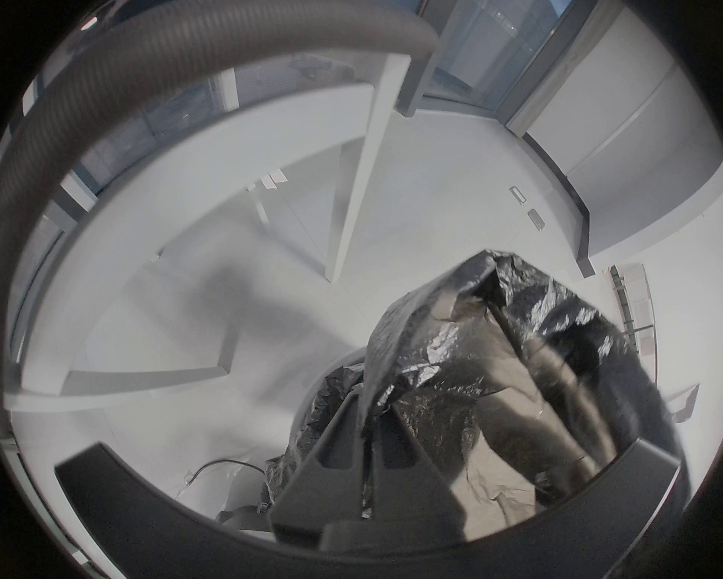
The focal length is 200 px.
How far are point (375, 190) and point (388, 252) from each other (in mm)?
225

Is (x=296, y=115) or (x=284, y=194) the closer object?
(x=296, y=115)

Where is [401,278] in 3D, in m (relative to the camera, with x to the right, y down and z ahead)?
(0.105, -0.033, 0.508)

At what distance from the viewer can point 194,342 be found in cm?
34.8

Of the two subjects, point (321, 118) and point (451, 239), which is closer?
point (321, 118)

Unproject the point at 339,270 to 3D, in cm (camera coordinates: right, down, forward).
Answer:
(-4.7, -4.2, 41.8)

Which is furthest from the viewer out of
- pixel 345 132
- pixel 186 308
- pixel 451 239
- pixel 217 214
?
pixel 451 239

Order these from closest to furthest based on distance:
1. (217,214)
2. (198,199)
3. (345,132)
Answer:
1. (198,199)
2. (345,132)
3. (217,214)

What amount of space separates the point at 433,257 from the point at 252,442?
65.7 centimetres

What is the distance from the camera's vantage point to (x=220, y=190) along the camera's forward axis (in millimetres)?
83

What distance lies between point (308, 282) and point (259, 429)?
346 mm

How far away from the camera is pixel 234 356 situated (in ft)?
1.194

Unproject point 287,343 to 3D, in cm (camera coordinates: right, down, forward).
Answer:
(-16.0, 11.6, 39.9)

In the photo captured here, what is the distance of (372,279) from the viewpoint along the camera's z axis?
0.488 metres

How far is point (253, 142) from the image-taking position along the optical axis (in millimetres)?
77

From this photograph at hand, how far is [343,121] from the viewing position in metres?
0.105

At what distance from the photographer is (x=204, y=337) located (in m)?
0.357

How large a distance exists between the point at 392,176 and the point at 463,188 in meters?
0.330

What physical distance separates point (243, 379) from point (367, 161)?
44.4 cm

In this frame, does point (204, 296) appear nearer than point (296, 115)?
No

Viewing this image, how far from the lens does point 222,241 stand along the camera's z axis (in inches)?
16.80

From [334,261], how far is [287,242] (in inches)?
7.38

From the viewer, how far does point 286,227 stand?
1.566 feet
